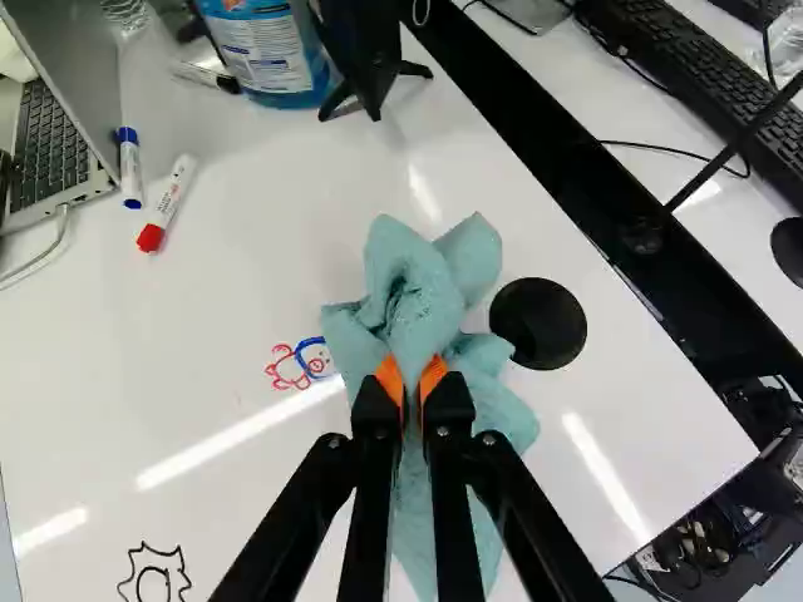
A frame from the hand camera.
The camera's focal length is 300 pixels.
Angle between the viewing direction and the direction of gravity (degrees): 20
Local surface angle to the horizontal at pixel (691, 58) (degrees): 4
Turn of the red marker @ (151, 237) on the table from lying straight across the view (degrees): 78
